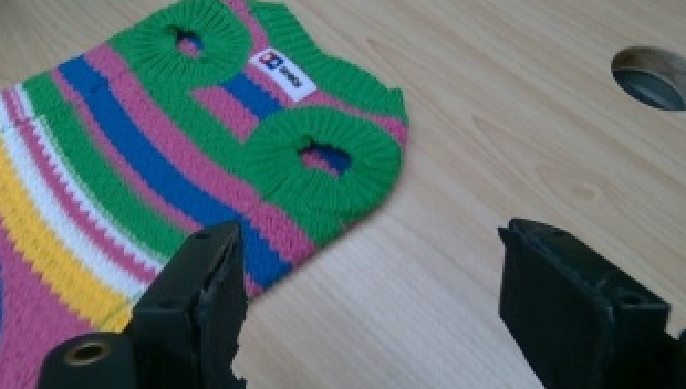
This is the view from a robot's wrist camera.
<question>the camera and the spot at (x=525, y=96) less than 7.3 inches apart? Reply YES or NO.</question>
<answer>NO</answer>
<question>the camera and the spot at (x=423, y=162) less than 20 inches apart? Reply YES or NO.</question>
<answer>YES</answer>
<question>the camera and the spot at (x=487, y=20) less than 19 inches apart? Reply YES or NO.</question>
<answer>YES</answer>
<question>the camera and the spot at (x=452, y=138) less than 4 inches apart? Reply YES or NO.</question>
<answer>NO</answer>
